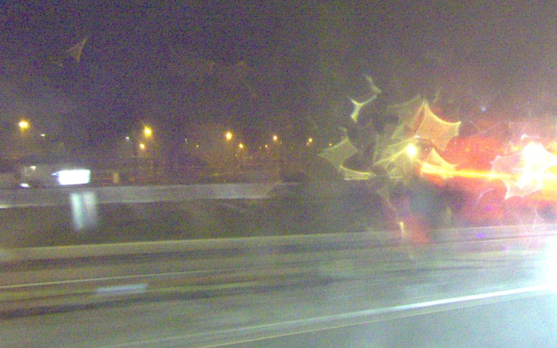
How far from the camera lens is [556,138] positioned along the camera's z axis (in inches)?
884

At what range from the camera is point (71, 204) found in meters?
11.0

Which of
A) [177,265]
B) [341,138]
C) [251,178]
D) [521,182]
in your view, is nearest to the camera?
[177,265]

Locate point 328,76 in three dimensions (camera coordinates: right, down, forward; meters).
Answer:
(0.70, -1.28, 7.33)

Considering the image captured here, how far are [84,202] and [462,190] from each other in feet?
30.2

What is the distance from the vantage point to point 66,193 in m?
10.2

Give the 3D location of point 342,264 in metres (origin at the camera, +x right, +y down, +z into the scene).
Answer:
(0.96, 1.29, 7.94)

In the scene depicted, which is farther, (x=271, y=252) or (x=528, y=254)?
(x=528, y=254)

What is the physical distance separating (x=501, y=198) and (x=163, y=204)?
36.3 ft

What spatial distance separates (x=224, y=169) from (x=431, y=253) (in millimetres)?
5481

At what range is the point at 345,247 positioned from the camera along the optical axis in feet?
21.2

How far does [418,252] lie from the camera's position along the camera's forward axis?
754 centimetres

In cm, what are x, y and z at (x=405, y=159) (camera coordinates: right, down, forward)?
(316, -36, 1317)

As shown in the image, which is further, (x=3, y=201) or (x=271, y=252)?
(x=3, y=201)

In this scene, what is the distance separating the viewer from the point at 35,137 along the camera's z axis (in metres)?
12.1

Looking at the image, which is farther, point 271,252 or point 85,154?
point 85,154

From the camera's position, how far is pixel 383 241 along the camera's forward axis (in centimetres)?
671

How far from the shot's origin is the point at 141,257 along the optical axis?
17.3 ft

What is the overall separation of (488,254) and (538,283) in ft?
6.19

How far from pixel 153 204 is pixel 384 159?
570 cm

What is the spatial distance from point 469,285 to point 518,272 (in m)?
1.13

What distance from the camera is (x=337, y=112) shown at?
7.23 metres

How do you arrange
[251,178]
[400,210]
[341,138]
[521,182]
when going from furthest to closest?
[251,178] → [521,182] → [400,210] → [341,138]
